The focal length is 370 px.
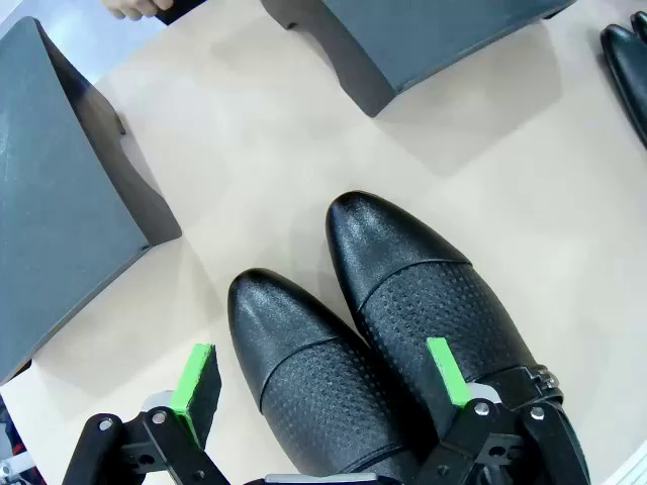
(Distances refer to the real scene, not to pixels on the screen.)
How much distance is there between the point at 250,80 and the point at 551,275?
0.29 metres

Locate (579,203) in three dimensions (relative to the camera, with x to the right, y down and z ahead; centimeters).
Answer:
(20.6, -3.6, 24.2)

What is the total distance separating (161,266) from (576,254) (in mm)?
326

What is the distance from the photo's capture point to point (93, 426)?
0.08 m

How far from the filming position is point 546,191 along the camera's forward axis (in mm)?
247

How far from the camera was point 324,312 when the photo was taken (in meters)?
0.22

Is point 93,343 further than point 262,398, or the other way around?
point 93,343

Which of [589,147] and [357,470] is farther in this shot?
[589,147]

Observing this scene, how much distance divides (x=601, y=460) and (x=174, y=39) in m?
0.56

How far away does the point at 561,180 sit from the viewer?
0.25 meters

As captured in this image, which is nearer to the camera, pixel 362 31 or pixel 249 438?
pixel 362 31

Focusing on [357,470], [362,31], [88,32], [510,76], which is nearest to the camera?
[357,470]

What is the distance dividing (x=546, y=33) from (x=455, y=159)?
7.18 inches

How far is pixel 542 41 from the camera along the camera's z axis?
262 mm

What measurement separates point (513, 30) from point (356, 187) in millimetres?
170

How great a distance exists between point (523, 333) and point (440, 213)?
0.11m

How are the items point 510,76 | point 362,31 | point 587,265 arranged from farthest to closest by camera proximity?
point 510,76 → point 587,265 → point 362,31

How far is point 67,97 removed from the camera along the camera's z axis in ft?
0.64

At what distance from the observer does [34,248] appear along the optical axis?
200mm

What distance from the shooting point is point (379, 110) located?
0.24m

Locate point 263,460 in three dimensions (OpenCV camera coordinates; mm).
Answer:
(-45, 160, 242)

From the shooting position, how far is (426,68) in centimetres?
20.3

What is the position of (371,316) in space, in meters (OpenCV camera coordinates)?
(0.028, 0.040, 0.208)
